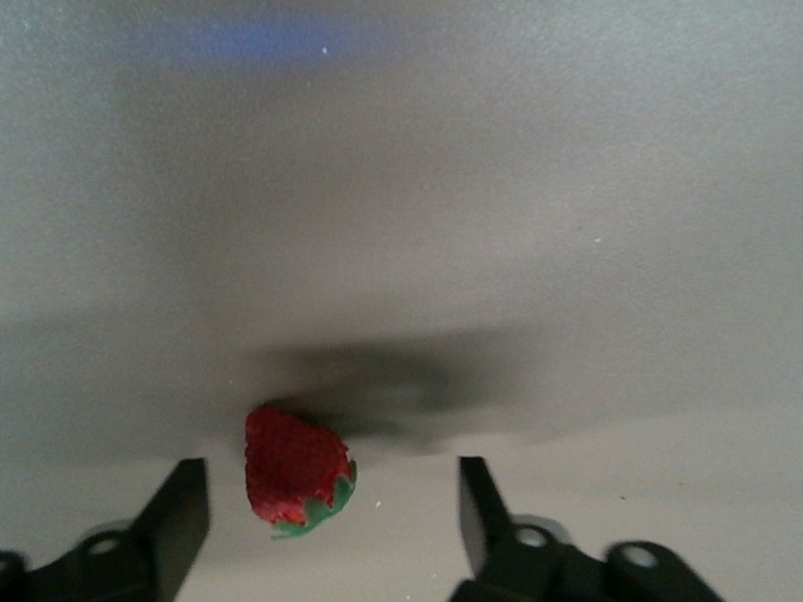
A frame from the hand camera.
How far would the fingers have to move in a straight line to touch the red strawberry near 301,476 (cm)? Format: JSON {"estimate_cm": 1.5}
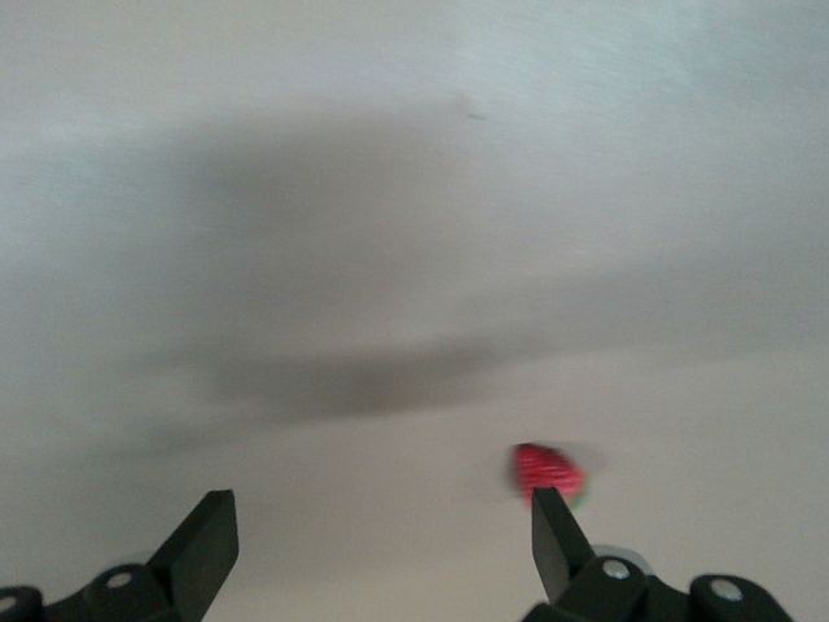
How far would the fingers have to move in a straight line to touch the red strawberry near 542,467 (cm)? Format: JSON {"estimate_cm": 11.5}
